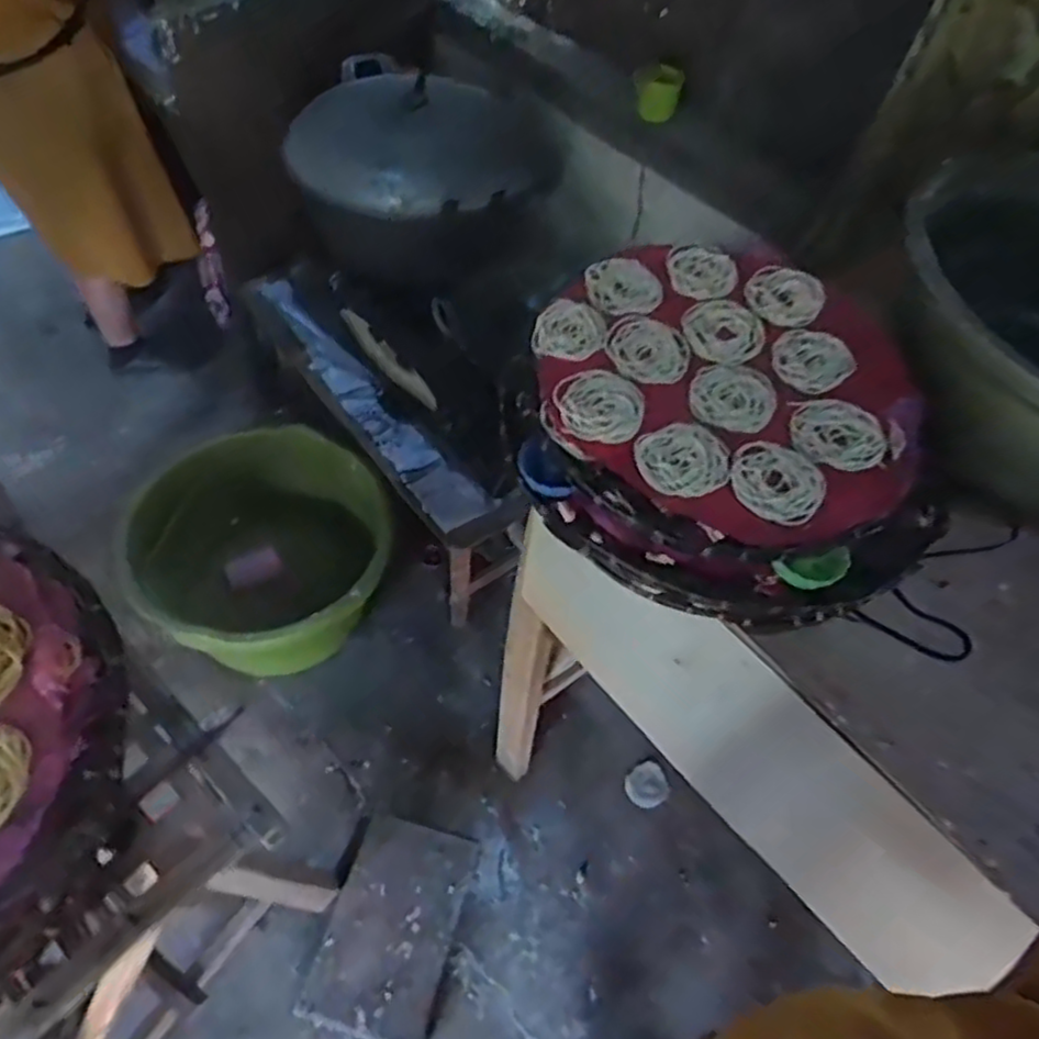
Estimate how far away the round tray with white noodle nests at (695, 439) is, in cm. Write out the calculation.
Opposite edges: (499, 437), (923, 437)
Physical span ≈ 36.9 cm
Span in the image = 923 - 499 = 424 px
Focal length ≈ 770 px
Distance = focal length × physical span / span in the image = 770 × 36.9 / 424 = 67.0 cm
